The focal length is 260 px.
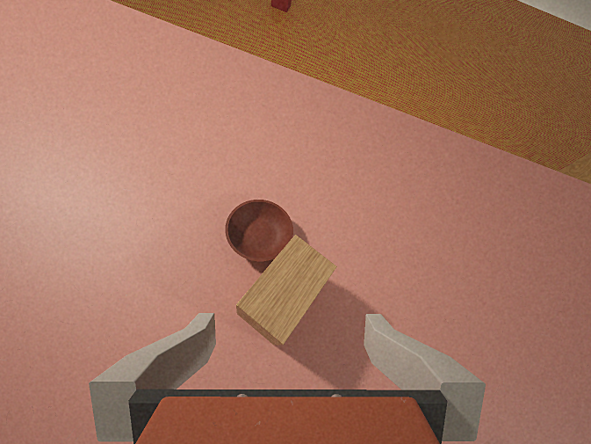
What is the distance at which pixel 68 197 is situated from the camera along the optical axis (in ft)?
0.932

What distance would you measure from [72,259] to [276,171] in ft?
0.808

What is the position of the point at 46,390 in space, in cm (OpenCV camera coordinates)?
(-20.8, 14.1, 21.2)

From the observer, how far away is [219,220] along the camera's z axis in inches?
12.08

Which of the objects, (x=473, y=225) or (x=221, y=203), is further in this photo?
(x=473, y=225)

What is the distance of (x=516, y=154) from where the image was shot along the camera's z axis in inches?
72.36

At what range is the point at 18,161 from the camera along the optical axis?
0.953 ft

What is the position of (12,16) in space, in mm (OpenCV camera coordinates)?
(-421, -305, 383)

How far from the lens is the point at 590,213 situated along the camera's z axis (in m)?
0.446

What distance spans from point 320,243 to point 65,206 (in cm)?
29.0

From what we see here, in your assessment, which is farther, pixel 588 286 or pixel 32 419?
pixel 588 286

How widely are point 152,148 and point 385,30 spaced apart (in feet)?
8.675

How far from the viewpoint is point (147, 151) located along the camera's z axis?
32.8cm

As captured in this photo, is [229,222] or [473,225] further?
[473,225]

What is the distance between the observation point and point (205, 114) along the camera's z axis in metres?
0.373

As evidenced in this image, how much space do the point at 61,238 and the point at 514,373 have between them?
0.523 meters

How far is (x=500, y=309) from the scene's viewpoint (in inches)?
12.96
